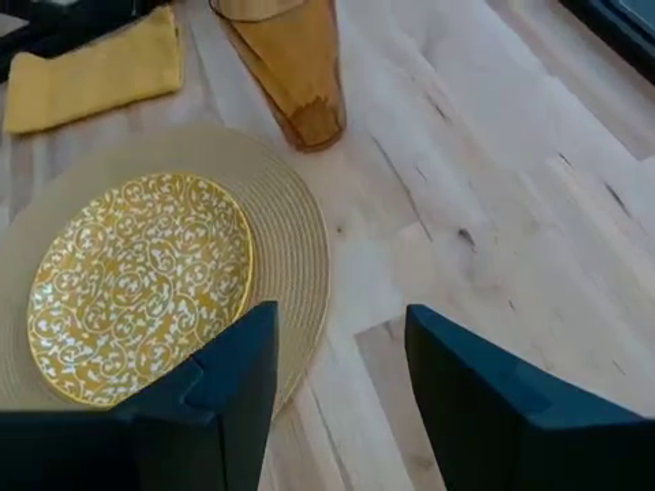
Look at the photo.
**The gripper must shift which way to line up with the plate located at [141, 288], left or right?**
left

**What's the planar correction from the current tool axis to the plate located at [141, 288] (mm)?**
left 159 and down 124

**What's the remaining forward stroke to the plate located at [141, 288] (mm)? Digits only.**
272

